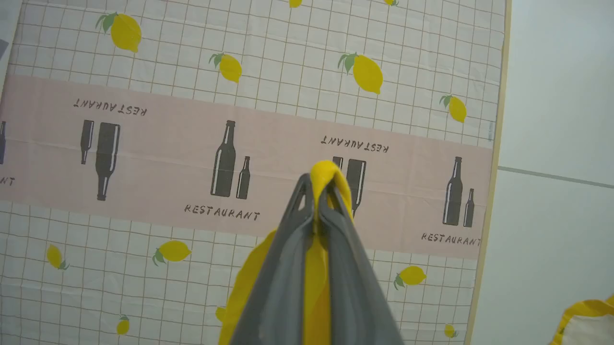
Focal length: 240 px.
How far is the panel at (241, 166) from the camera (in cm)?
56.7
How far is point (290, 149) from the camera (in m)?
0.570
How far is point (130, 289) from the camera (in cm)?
53.4
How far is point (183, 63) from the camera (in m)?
0.548
